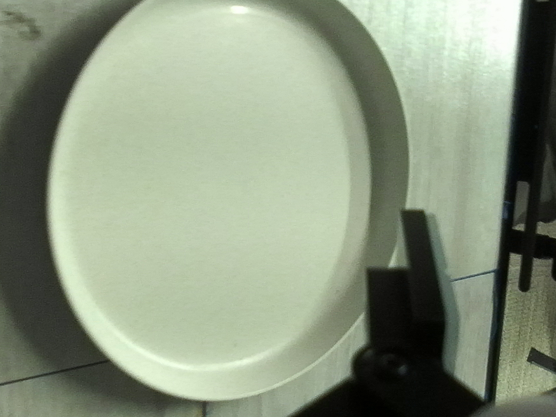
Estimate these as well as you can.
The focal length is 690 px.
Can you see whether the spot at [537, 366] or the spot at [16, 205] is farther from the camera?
The spot at [537, 366] lies farther out.
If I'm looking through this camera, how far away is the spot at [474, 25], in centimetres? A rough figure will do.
It's roughly 54 cm from the lens.
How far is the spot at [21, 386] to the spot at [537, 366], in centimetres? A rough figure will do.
Best guess: 243 cm.
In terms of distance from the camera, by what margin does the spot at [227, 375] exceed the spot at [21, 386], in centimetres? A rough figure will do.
It's 7 cm deeper.
